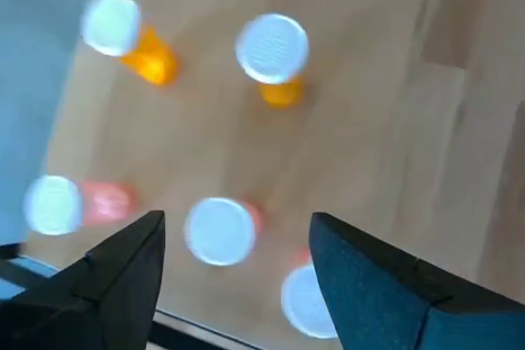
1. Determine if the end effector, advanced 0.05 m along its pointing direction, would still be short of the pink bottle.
no
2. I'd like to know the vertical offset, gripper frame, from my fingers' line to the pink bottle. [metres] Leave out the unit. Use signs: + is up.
-0.018
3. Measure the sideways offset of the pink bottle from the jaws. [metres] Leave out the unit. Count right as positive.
-0.007
